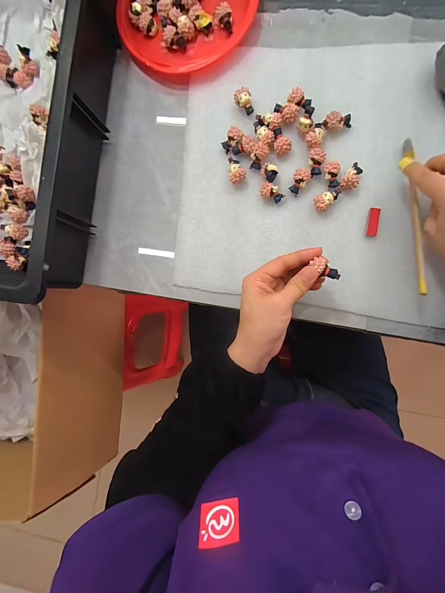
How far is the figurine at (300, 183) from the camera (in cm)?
32.9
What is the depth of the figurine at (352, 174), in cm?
32.2
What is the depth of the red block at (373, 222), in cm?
32.2
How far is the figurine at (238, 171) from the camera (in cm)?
33.8
